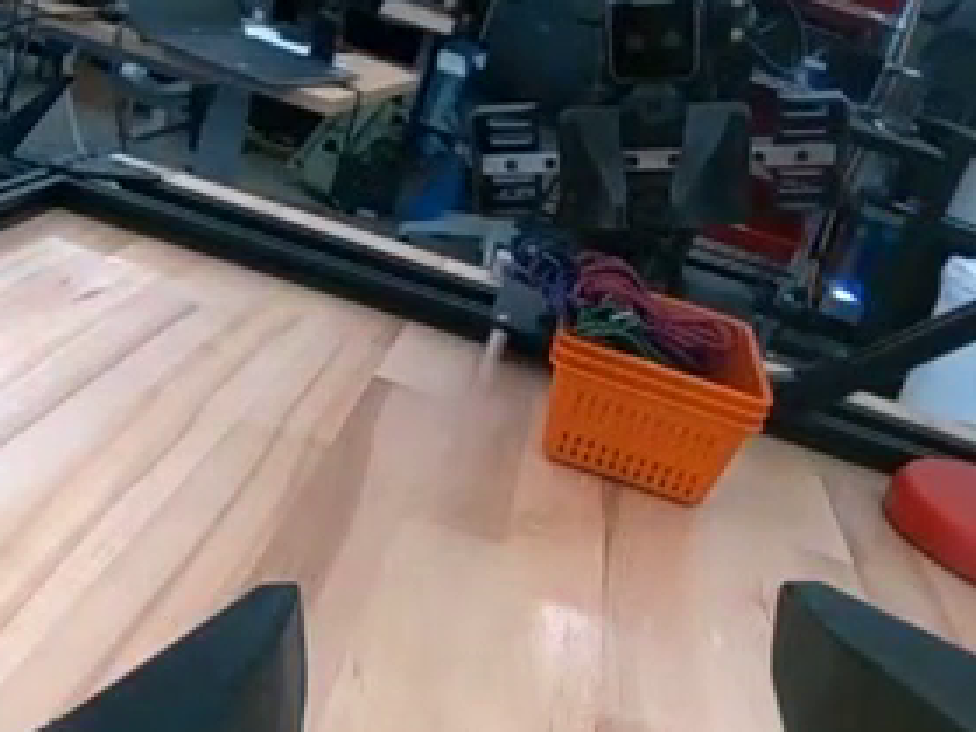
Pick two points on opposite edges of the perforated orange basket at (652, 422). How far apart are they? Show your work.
True size ≈ 11.3 cm
Opposite edges: (545, 422), (769, 407)
Apparent size = √((769 - 545)² + (422 - 407)²) = 225 px
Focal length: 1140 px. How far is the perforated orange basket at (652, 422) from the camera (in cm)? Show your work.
Distance = focal length × true size / apparent size = 1140 × 11.3 / 225 = 57.3 cm
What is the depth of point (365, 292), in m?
0.756
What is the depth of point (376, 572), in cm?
45.4
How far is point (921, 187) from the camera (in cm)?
361.0
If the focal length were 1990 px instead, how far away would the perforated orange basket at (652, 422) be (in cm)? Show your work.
Distance = focal length × true size / apparent size = 1990 × 11.3 / 225 = 99.9 cm
